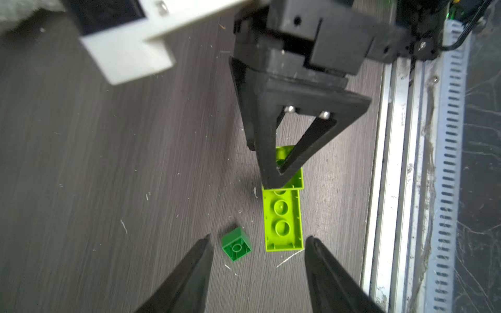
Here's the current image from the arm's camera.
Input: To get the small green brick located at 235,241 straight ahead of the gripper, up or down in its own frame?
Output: down
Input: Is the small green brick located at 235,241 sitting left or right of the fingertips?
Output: left
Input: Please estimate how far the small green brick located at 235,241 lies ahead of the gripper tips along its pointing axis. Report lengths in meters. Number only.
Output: 0.100
